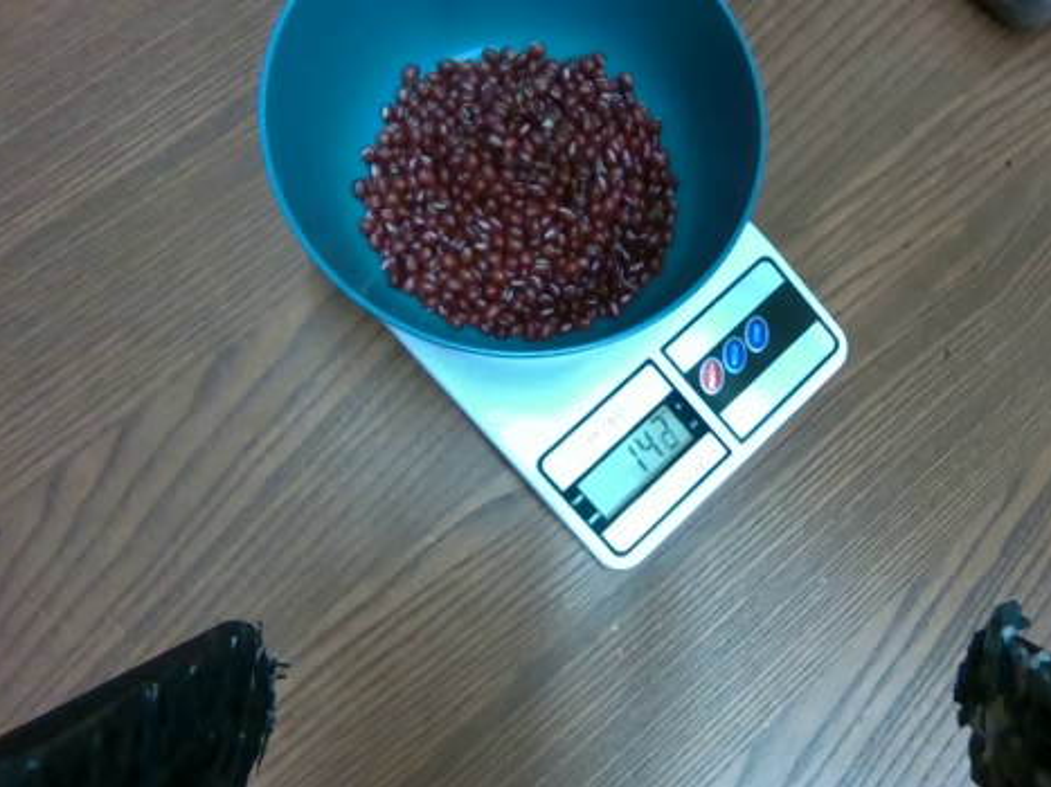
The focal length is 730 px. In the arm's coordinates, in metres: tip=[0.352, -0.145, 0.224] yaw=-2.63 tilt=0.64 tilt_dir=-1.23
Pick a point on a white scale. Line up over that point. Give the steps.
White scale: pixel (743, 401)
Where the gripper would land: (562, 573)
Error right in the image ~ 0.078 m
Error up in the image ~ 0.076 m
Image right, in the arm's axes = (cos(yaw), sin(yaw)) = (cos(-2.63), sin(-2.63)) = (-0.872, -0.490)
Image up, in the arm's axes = (-sin(yaw), cos(yaw)) = (0.490, -0.872)
Move = error right * image right + error up * image up = 0.078 * (-0.872, -0.490) + 0.076 * (0.490, -0.872) = (-0.031, -0.104) m
Goal = tip + move = (0.352, -0.145) + (-0.031, -0.104) = (0.321, -0.249) m
Distance to move = sqrt((-0.031)**2 + (-0.104)**2) = 0.109 m
Already lined up (within 0.02 m)? 0.109 >= 0.02, so no
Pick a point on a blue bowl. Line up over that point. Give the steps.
Blue bowl: pixel (712, 91)
Where the gripper would land: (562, 573)
Error right in the image ~ 0.050 m
Error up in the image ~ 0.185 m
Image right, in the arm's axes = (cos(yaw), sin(yaw)) = (cos(-2.63), sin(-2.63)) = (-0.872, -0.490)
Image up, in the arm's axes = (-sin(yaw), cos(yaw)) = (0.490, -0.872)
Move = error right * image right + error up * image up = 0.050 * (-0.872, -0.490) + 0.185 * (0.490, -0.872) = (0.047, -0.186) m
Goal = tip + move = (0.352, -0.145) + (0.047, -0.186) = (0.399, -0.331) m
Distance to move = sqrt(0.047**2 + (-0.186)**2) = 0.192 m
Already lined up (within 0.02 m)? 0.192 >= 0.02, so no
